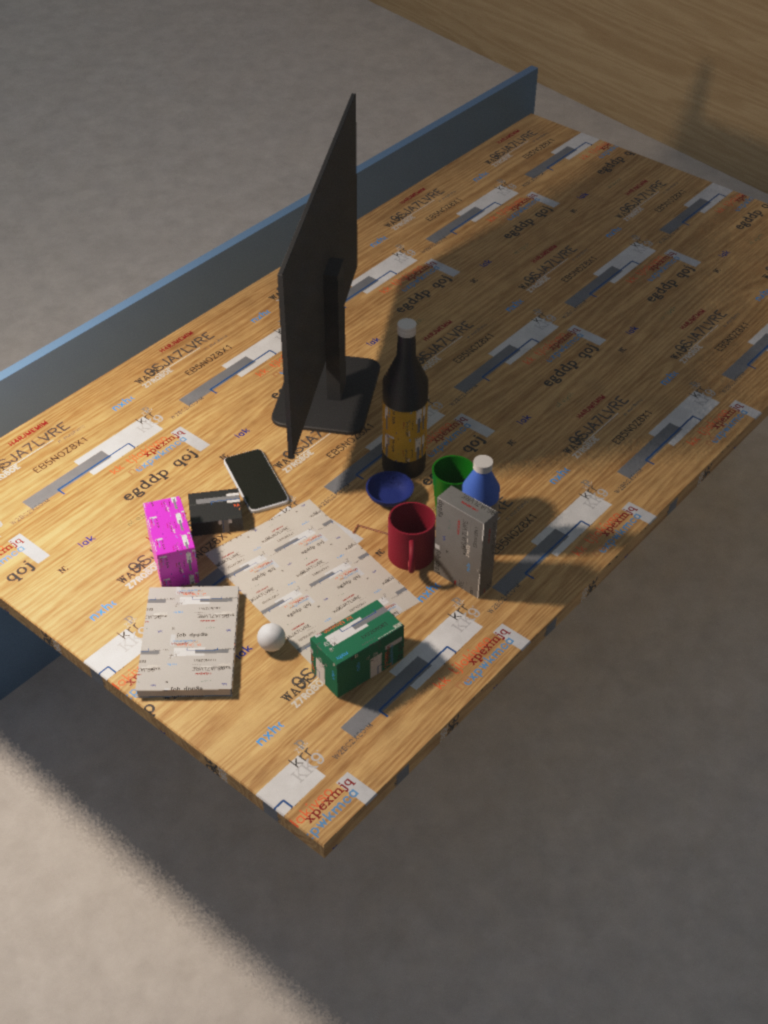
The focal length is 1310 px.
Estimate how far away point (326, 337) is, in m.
2.303
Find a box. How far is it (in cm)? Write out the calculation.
Location: (171, 542)
Edges: (161, 500), (182, 585)
Size in the image = √((182 − 161)² + (585 − 500)²) = 88 px
Actual size ≈ 14.3 cm
Distance from the camera = focal length × actual size / size in the image = 1310 × 14.3 / 88 = 212.9 cm
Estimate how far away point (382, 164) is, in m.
2.843
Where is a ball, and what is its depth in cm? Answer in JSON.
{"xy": [271, 637], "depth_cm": 195.1}
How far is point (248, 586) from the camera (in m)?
2.076
